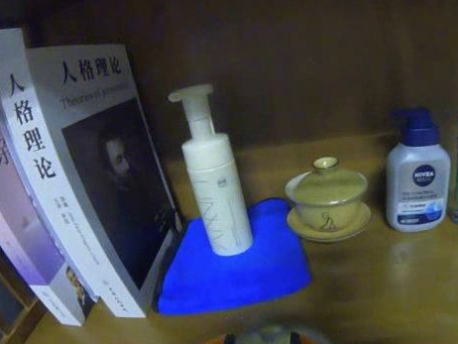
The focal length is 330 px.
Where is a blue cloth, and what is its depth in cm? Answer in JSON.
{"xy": [212, 282], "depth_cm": 26.5}
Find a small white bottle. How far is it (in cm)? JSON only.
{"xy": [419, 166], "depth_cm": 26.8}
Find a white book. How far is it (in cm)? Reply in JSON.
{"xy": [80, 138], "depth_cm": 20.5}
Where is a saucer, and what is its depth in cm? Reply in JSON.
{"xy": [313, 235], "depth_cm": 31.2}
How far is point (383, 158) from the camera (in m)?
0.36
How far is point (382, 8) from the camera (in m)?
0.26
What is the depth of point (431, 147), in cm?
26.1
